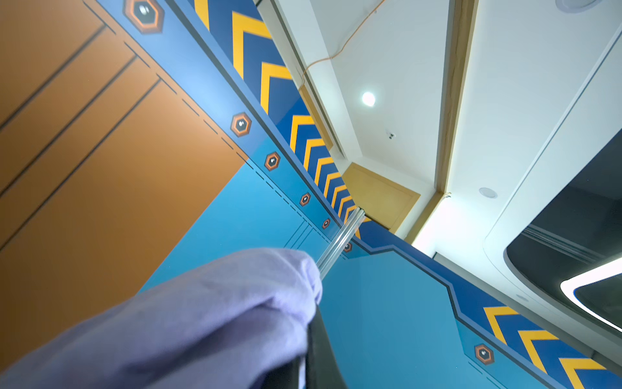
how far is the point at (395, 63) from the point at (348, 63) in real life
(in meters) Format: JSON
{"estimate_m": 0.432}
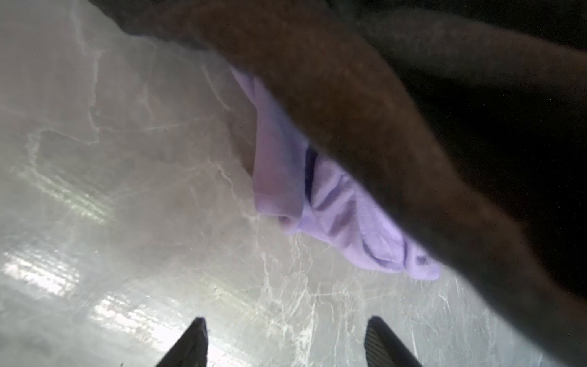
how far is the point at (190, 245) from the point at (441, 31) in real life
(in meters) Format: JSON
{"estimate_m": 0.133}
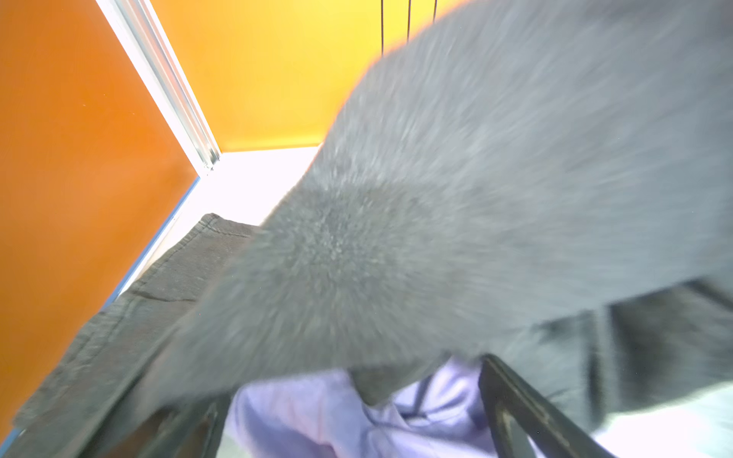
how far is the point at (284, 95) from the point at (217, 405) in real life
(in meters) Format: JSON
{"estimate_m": 0.444}
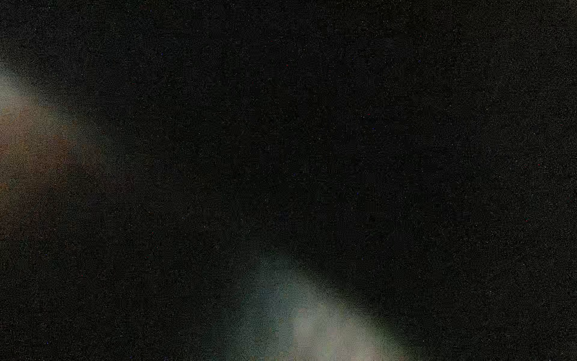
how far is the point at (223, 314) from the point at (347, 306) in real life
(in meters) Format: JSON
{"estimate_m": 0.014}
